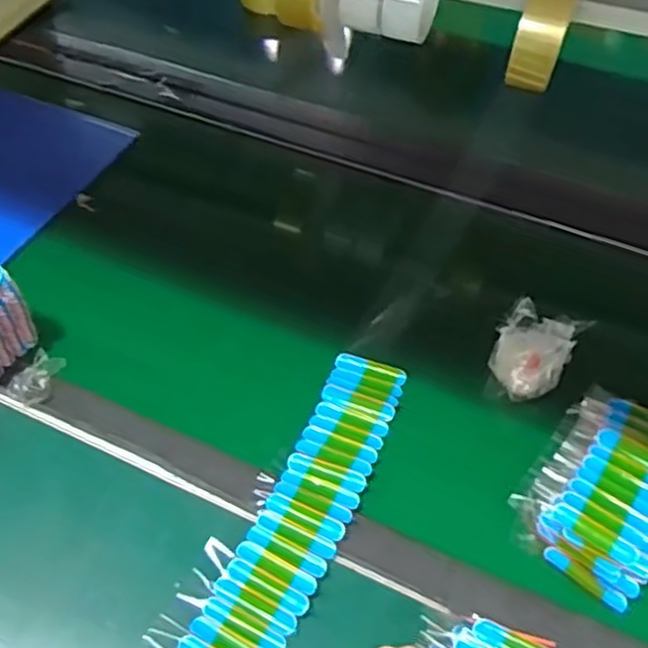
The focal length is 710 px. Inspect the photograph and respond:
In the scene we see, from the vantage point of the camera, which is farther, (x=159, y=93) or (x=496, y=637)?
(x=159, y=93)

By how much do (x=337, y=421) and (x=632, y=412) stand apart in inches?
9.61

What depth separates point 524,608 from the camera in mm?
507

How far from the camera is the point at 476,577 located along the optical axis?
20.15 inches

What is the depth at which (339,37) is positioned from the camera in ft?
2.652

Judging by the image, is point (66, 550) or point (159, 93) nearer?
point (66, 550)

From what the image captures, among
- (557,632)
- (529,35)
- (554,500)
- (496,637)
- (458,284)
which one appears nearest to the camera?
(496,637)

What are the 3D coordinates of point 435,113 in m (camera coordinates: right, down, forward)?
(0.237, -0.453, 1.588)

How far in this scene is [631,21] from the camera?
114.8cm

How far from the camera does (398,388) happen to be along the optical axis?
0.619m

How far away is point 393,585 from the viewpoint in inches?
19.81

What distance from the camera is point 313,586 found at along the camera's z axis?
0.490 metres

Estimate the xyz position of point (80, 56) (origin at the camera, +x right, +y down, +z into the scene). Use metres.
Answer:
(-0.331, -0.362, 0.962)

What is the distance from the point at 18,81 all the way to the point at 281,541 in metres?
0.772

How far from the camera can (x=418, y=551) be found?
51.4 centimetres

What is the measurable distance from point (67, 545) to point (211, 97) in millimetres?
644

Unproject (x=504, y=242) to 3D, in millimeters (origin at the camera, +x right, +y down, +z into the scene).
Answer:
(215, -96, 875)

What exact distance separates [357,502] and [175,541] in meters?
0.141

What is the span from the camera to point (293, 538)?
0.510 meters

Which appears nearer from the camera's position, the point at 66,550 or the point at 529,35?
the point at 66,550

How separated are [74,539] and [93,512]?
24 mm

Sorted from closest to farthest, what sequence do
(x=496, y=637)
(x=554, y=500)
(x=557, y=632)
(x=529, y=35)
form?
(x=496, y=637)
(x=557, y=632)
(x=554, y=500)
(x=529, y=35)

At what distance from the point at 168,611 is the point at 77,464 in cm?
14.3
